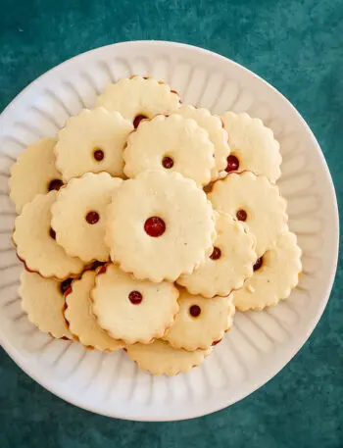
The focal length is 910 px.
Operator: More than 13 cm wide: is that true of the pile of cookies? True or false?
Robot: true
Operator: Guess how far the round shortbread cookie seen at 160,225 is from the lens.
Robot: ~58 cm
Operator: Teleop here, how wide is the round shortbread cookie seen at 160,225 so I can set the jaws?
Robot: ~7 cm
